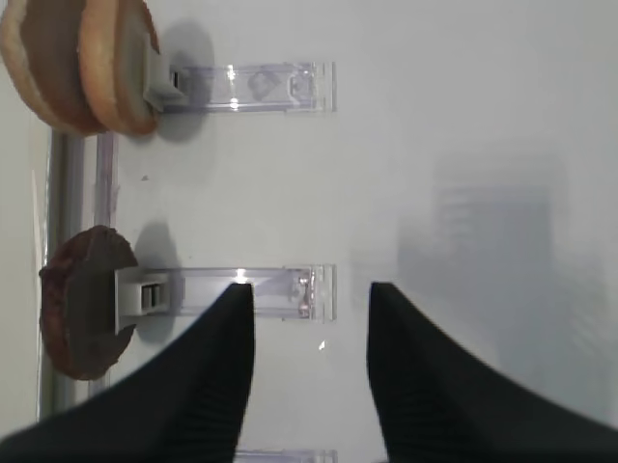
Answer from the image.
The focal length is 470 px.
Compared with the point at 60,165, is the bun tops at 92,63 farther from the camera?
no
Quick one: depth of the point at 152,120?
12.7 in
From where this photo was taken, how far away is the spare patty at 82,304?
10.6 in
